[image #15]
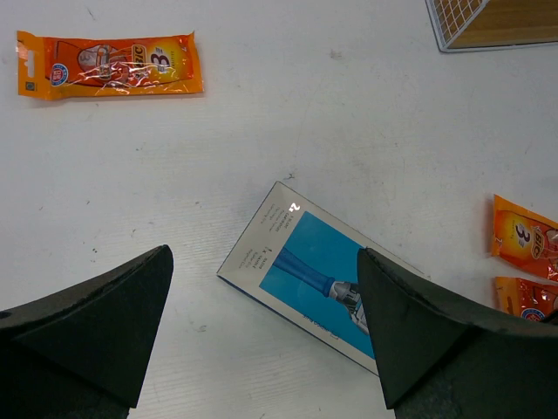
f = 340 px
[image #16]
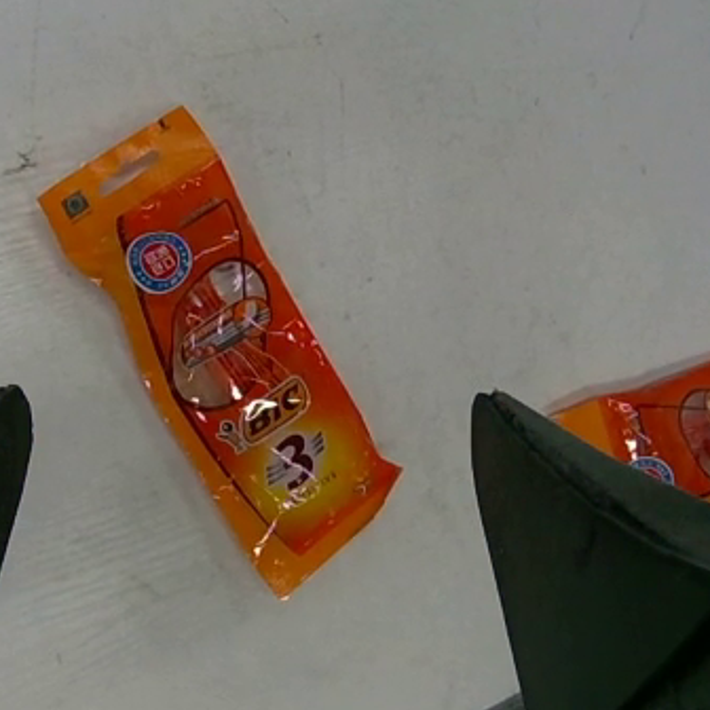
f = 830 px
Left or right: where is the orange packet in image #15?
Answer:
left
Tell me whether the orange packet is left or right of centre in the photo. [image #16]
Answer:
left
